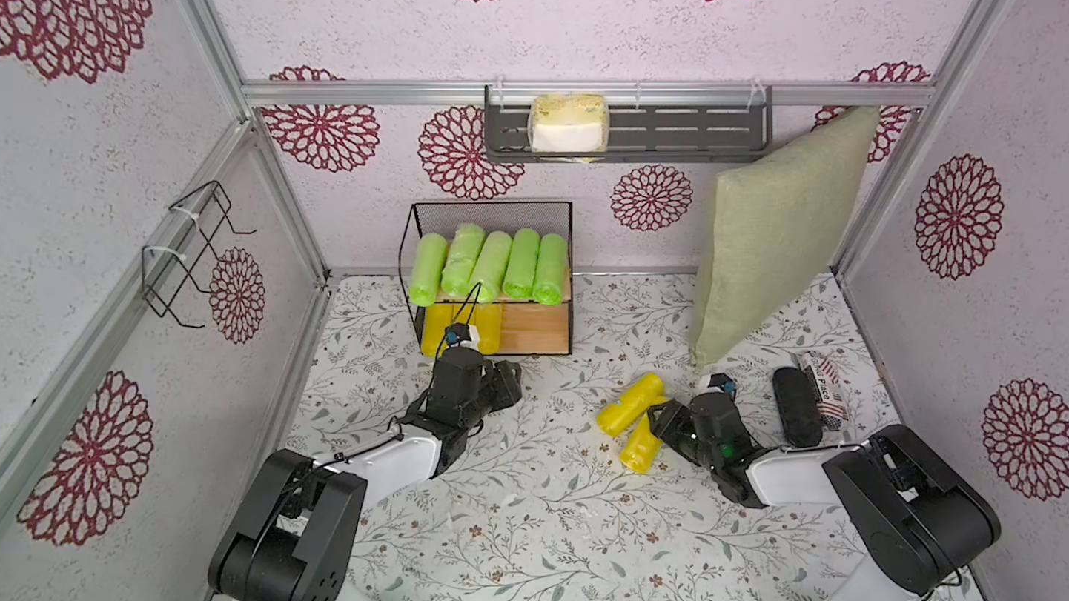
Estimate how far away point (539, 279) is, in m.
0.94
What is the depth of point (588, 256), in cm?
126.8
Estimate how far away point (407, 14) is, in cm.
86.1
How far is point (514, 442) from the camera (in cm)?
97.1
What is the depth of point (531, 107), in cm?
91.9
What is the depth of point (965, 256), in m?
0.92
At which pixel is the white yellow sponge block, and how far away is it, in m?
(563, 124), 0.926 m
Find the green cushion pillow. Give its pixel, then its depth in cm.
(775, 221), 86.2 cm
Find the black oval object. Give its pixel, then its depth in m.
(798, 403), 0.998 m
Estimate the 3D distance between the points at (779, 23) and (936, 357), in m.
0.64
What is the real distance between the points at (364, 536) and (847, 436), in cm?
83.9
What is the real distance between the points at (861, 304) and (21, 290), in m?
1.40
